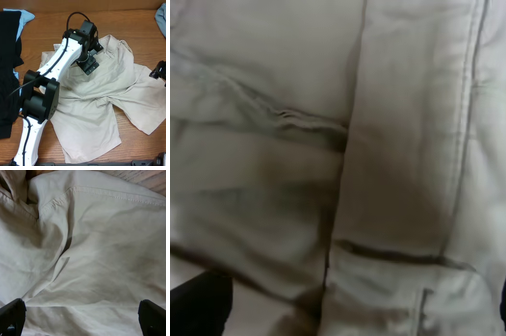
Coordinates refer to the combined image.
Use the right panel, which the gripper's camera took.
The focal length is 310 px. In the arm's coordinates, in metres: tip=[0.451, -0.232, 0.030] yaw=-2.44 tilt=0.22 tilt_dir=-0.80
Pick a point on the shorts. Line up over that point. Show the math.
Shorts: pixel (378, 144)
Going straight down, the gripper lands at: (369, 240)
Offset right in the image ≈ 0.003 m
Offset up in the image ≈ 0.038 m
Image right, in the arm's axes = (cos(yaw), sin(yaw)) = (cos(-2.44), sin(-2.44)) = (-0.764, -0.645)
Image up, in the arm's axes = (-sin(yaw), cos(yaw)) = (0.645, -0.764)
Move = offset right × image right + offset up × image up = 0.003 × (-0.764, -0.645) + 0.038 × (0.645, -0.764) = (0.022, -0.031) m
New position = tip + move = (0.451, -0.232) + (0.022, -0.031) = (0.473, -0.263) m
Distance to move = √(0.022² + (-0.031)²) = 0.038 m
Already lined up (within 0.02 m)? 0.038 ≥ 0.02, so no
